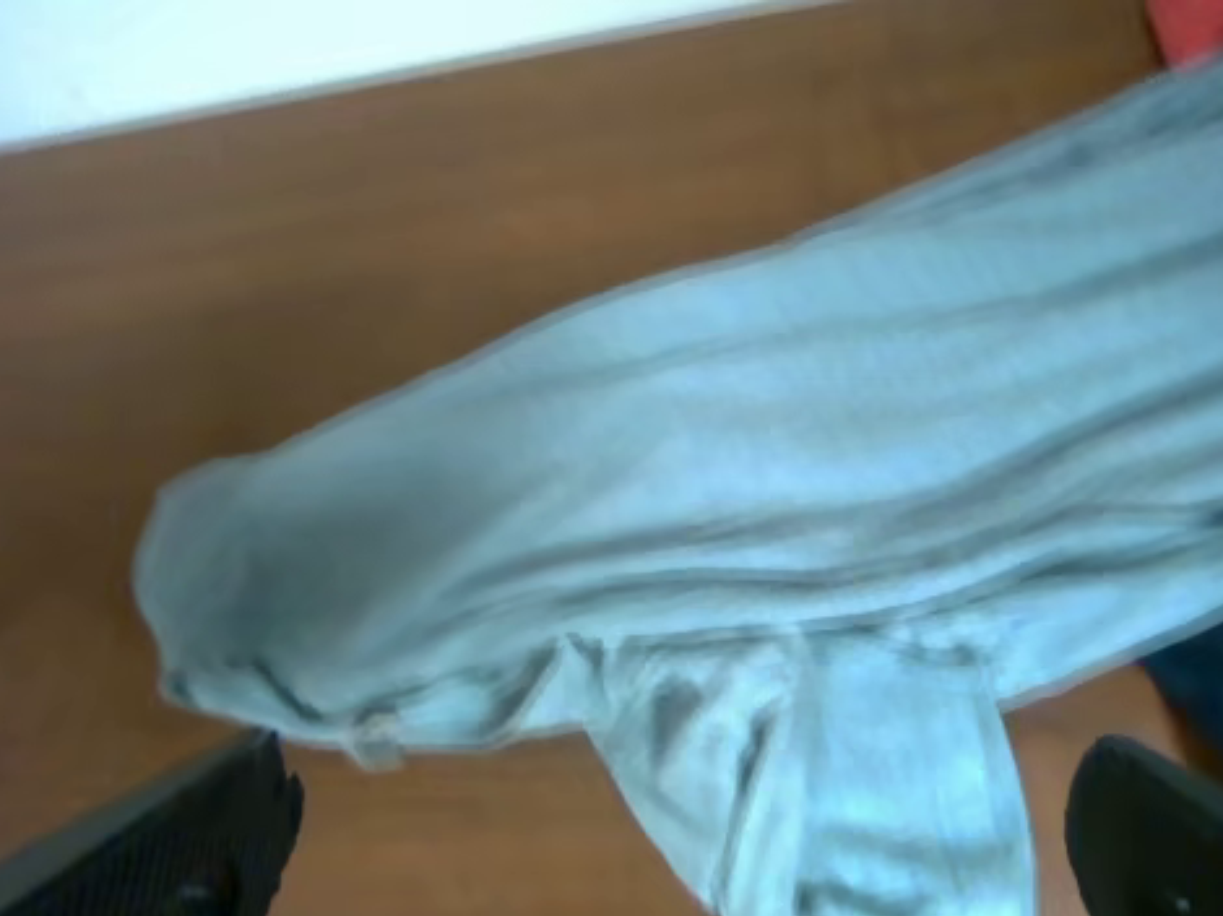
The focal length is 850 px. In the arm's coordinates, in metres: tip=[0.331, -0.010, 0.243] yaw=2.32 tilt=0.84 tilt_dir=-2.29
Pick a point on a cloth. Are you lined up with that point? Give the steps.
Cloth: pixel (914, 456)
Spot straight below the gripper: (761, 815)
Error right in the image ≈ 0.072 m
Error up in the image ≈ 0.145 m
Image right, in the arm's axes = (cos(yaw), sin(yaw)) = (cos(2.32), sin(2.32)) = (-0.681, 0.732)
Image up, in the arm's axes = (-sin(yaw), cos(yaw)) = (-0.732, -0.681)
Move = error right * image right + error up * image up = 0.072 * (-0.681, 0.732) + 0.145 * (-0.732, -0.681) = (-0.155, -0.046) m
Goal = tip + move = (0.331, -0.010) + (-0.155, -0.046) = (0.176, -0.056) m
Length of the move = sqrt((-0.155)^2 + (-0.046)^2) = 0.162 m
Lined up (within 0.02 m)? 0.162 >= 0.02, so no
